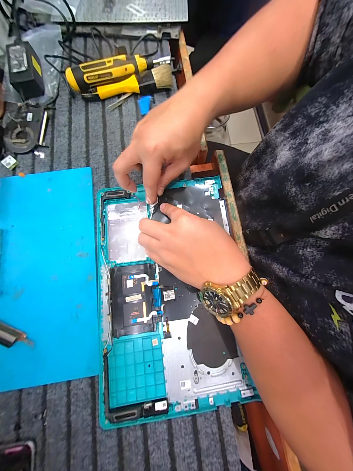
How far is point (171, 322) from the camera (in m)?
0.24
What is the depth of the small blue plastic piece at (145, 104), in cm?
24.7
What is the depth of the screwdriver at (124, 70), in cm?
31.3
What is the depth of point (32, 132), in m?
0.29
